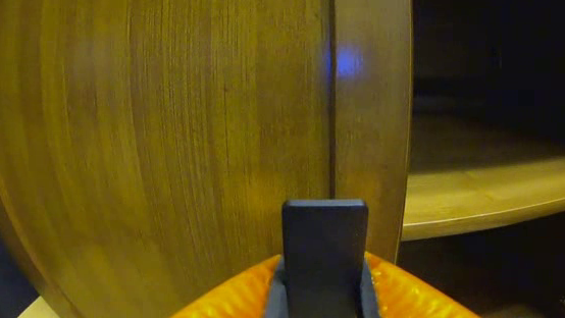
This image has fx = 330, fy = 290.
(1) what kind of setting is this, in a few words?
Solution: up close to a wooden cabinet
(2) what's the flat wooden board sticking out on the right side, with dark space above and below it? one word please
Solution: shelf
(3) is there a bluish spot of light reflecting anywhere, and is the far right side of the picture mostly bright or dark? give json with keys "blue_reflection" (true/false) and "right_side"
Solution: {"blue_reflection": true, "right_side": "dark"}
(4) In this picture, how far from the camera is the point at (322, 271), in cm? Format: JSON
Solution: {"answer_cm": 11.6}
